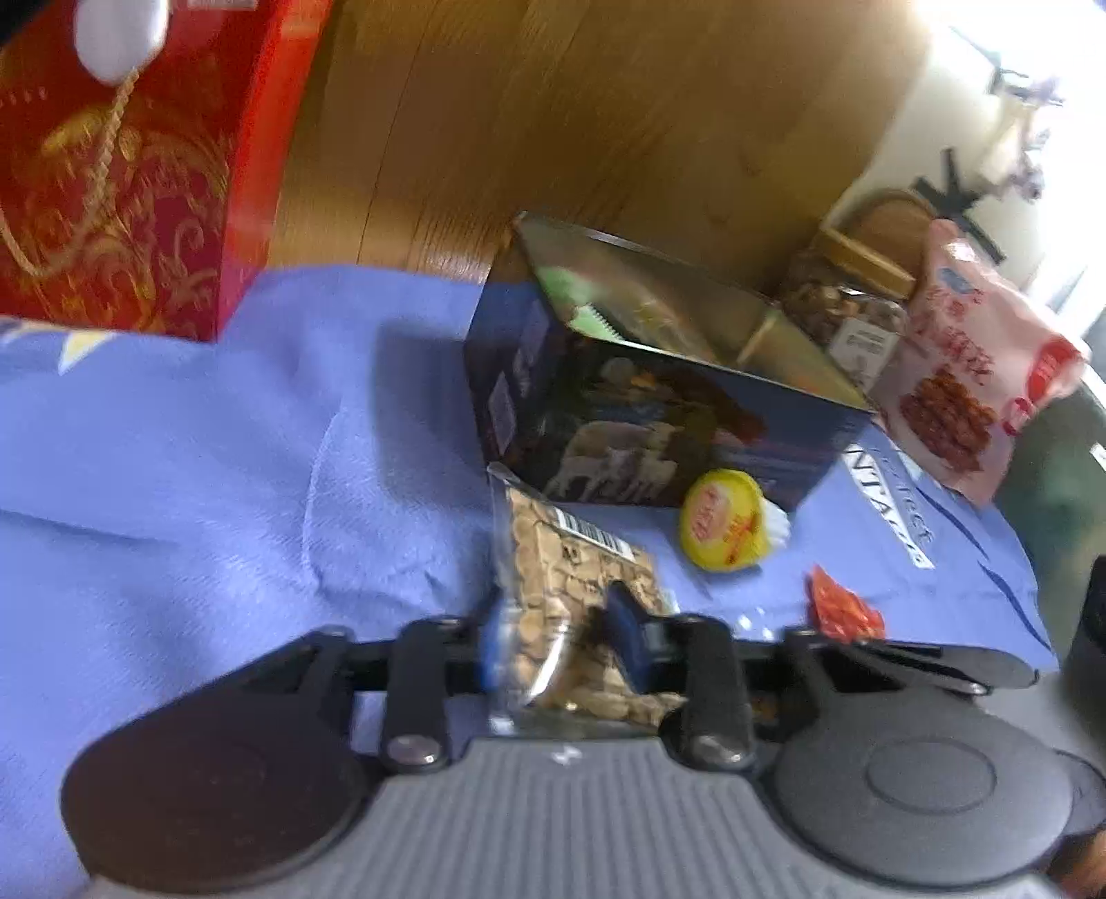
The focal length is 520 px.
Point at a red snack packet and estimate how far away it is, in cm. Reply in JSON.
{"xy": [844, 613], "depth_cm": 23.6}
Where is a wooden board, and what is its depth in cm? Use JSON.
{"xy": [588, 118], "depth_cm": 28.4}
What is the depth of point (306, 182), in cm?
26.6
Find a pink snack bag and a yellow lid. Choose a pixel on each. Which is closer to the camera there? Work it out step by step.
Pink snack bag: pixel (968, 374), depth ≈ 38.2 cm
Yellow lid: pixel (726, 530), depth ≈ 22.3 cm
Comparison: 22.3 < 38.2
Closer to the camera: yellow lid
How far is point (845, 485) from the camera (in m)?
0.352
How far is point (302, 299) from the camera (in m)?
0.251
